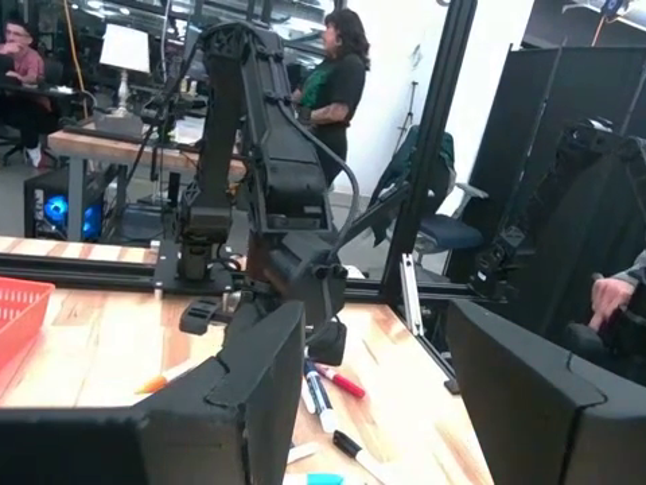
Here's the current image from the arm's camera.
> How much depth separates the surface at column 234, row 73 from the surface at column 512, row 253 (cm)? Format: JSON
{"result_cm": 27.6}
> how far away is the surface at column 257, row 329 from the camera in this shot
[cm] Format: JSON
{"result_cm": 8.8}
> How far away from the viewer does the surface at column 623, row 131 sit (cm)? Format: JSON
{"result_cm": 204.4}
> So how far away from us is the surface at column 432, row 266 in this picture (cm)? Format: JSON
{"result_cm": 307.2}
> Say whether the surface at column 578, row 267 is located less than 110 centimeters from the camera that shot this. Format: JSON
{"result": false}
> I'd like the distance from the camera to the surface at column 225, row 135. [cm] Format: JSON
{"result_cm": 61.3}
